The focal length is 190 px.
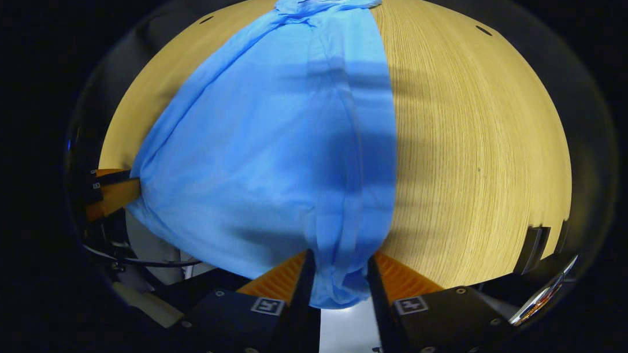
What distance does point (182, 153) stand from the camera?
0.172 meters

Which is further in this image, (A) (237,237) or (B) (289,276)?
(A) (237,237)

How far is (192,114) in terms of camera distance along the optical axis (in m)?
0.178

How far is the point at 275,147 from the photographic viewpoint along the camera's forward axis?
0.157m

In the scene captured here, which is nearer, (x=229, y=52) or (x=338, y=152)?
(x=338, y=152)

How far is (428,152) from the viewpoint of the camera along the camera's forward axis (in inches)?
5.37

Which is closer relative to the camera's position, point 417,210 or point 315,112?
point 417,210

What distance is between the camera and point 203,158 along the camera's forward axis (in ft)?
0.555

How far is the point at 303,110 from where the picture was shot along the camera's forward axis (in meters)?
0.157

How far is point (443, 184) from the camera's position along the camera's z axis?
0.130 metres

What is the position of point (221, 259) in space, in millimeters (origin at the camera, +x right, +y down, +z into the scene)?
(-96, 94, 154)

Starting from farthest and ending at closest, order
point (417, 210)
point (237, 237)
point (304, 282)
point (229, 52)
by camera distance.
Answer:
point (229, 52), point (237, 237), point (417, 210), point (304, 282)

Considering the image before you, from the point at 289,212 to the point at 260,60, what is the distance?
197 millimetres

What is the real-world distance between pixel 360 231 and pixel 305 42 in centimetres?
24.5

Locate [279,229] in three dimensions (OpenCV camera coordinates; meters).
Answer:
(-0.030, 0.050, 0.148)

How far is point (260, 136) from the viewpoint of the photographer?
16.0 cm

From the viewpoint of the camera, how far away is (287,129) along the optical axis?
0.157 m

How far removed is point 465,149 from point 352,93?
4.91 inches

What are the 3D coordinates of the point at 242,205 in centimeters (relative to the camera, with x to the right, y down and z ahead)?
(-6.5, 2.9, 15.7)

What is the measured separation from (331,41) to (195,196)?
249 millimetres

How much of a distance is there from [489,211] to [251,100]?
272 millimetres

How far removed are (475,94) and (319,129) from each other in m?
0.194

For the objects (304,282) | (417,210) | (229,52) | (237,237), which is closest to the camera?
(304,282)
